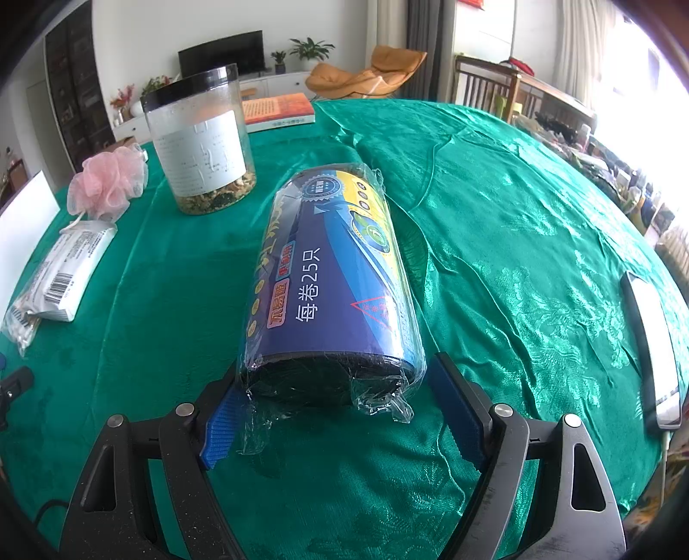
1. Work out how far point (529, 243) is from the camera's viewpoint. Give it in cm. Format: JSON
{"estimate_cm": 17.9}
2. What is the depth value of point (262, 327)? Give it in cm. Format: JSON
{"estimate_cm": 8.1}
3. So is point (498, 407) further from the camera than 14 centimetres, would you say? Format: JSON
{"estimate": false}
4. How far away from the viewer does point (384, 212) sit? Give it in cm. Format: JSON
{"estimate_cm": 12.3}
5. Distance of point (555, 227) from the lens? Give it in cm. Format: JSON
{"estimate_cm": 19.5}
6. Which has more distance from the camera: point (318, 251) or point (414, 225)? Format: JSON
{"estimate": "point (414, 225)"}
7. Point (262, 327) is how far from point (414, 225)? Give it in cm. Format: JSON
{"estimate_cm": 12.5}
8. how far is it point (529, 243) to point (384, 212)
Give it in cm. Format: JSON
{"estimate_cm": 14.6}
